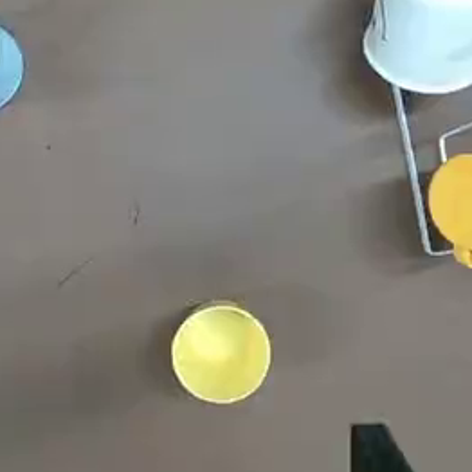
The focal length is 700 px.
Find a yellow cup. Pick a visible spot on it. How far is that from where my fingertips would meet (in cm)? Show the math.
Where the fingertips would meet: at (151, 429), depth ≈ 15.6 cm
Yellow cup: at (220, 352), depth ≈ 58.0 cm
Forward = object depth - fingertip depth = 58.0 - 15.6 = 42.4 cm
Right of the fingertips ≈ 3.4 cm
Down from the fingertips ≈ 8.4 cm
Total distance = √(forward² + right² + down²) = √(42.4² + 3.4² + 8.4²) = 43.4 cm
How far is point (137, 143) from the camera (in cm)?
61.7
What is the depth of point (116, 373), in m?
0.623
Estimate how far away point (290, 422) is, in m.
0.622
